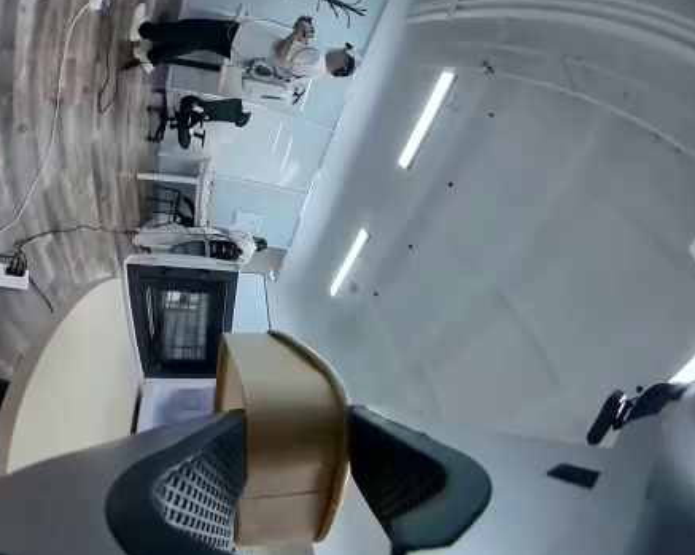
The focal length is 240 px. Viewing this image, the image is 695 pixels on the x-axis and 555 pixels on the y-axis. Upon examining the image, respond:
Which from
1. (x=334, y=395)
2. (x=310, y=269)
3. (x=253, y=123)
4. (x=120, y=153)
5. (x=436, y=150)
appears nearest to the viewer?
(x=334, y=395)

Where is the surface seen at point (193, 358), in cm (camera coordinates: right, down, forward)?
(-39.8, 21.4, 52.1)

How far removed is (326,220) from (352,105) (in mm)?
1929

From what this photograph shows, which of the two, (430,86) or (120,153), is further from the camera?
(430,86)

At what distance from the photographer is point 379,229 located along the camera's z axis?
4102 mm

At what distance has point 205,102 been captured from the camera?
2.102 metres

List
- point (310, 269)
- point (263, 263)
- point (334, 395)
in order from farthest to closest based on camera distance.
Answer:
1. point (310, 269)
2. point (263, 263)
3. point (334, 395)

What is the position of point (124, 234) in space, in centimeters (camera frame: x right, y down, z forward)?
(-211.6, -46.7, 169.8)

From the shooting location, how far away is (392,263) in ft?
13.387

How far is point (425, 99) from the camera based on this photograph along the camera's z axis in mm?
3058

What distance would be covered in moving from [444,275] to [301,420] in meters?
3.432

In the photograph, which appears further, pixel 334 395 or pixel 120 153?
pixel 120 153

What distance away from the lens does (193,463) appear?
4.6 cm

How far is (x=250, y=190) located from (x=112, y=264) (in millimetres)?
2381

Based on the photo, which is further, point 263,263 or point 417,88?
point 263,263

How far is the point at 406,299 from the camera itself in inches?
147.49

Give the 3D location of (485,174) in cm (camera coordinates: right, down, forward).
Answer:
(175.2, -127.8, 281.3)

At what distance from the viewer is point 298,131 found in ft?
10.421

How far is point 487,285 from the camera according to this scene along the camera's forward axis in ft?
9.023

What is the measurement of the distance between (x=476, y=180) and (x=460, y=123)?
2.836ft

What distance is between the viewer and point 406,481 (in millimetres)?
63

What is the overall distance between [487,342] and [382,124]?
3.431 m

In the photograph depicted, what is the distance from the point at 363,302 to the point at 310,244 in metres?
1.479
